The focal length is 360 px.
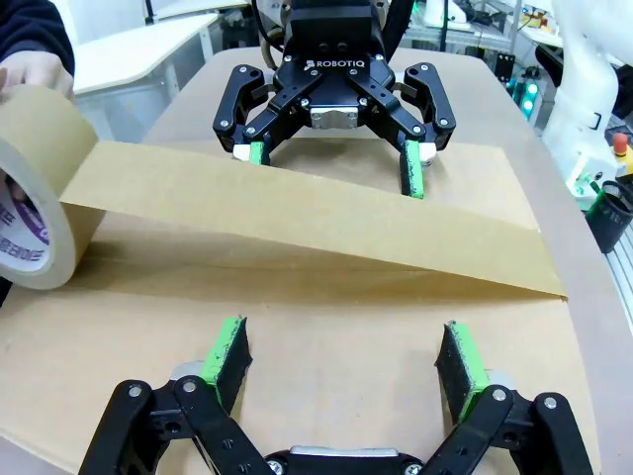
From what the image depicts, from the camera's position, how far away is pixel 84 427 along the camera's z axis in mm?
121

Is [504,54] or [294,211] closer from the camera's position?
[294,211]

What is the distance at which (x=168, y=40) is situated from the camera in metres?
0.892

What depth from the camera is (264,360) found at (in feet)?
0.475

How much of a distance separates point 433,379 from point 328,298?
0.060 metres

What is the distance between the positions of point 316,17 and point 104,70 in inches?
35.59

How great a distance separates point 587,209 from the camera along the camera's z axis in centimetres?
53.0

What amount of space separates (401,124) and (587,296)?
0.254m

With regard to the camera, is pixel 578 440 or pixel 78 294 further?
pixel 78 294

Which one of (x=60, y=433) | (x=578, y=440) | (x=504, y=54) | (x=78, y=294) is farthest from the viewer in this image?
(x=504, y=54)

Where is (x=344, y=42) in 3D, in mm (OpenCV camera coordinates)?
(18, -130, 207)

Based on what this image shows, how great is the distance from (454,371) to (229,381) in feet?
0.259

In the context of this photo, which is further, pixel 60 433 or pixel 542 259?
pixel 542 259

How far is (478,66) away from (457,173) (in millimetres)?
549

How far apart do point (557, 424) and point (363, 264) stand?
0.123 metres

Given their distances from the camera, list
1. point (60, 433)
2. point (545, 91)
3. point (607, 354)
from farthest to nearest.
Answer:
point (545, 91)
point (607, 354)
point (60, 433)

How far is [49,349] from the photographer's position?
147 mm

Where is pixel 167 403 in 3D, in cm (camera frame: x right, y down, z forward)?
(-4.5, 4.8, 9.4)

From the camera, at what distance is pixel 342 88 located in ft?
0.702

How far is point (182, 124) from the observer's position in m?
0.504

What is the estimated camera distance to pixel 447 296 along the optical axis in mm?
164

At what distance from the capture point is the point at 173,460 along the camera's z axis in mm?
113

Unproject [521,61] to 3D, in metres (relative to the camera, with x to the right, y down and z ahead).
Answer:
(1.175, -1.037, 1.641)
